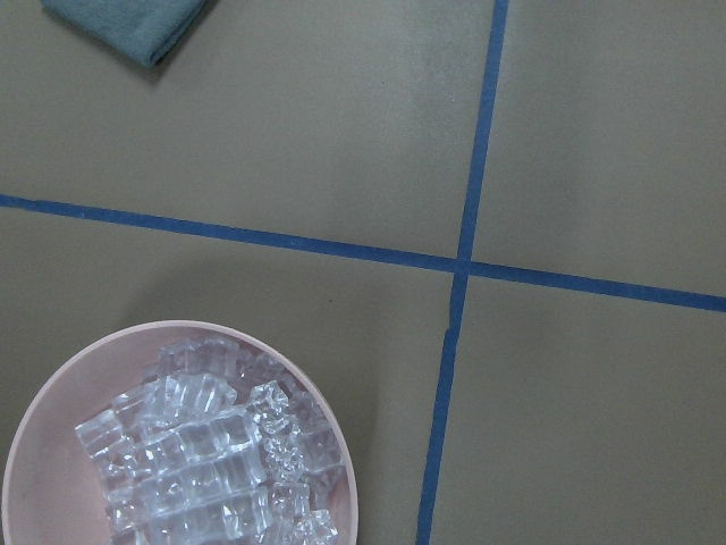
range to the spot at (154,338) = 31.4 cm
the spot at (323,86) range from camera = 39.2 cm
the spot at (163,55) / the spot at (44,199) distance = 14.6 cm
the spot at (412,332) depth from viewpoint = 37.3 cm
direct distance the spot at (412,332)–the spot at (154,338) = 17.0 cm
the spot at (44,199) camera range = 40.8 cm
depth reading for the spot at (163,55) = 40.6 cm
